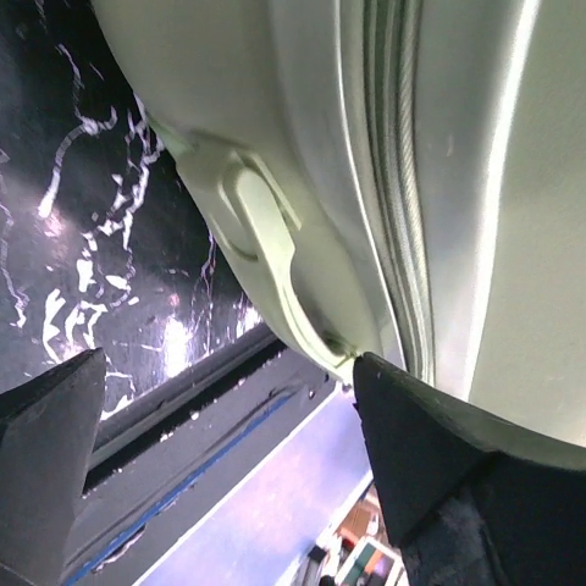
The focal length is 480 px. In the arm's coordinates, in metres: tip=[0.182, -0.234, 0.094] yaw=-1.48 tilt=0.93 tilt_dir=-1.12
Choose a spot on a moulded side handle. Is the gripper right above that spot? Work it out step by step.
Moulded side handle: pixel (263, 263)
Spot straight below the gripper: (63, 269)
Gap right in the image ≈ 0.027 m
Gap up in the image ≈ 0.021 m
Image right, in the arm's axes = (cos(yaw), sin(yaw)) = (cos(-1.48), sin(-1.48)) = (0.091, -0.996)
Image up, in the arm's axes = (-sin(yaw), cos(yaw)) = (0.996, 0.091)
Move = gap right × image right + gap up × image up = 0.027 × (0.091, -0.996) + 0.021 × (0.996, 0.091) = (0.023, -0.025) m
Goal = tip + move = (0.182, -0.234) + (0.023, -0.025) = (0.205, -0.259) m
Distance to move = √(0.023² + (-0.025)²) = 0.034 m
Lined up (within 0.02 m)? 0.034 ≥ 0.02, so no
